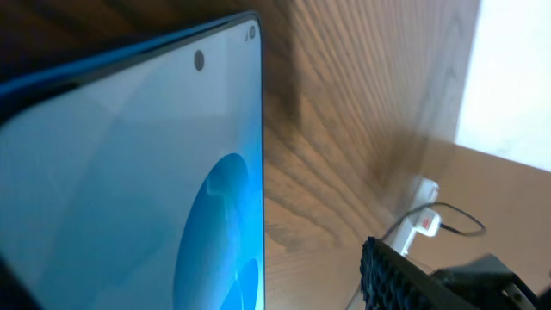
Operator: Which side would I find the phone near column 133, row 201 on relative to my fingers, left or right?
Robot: Hmm, left.
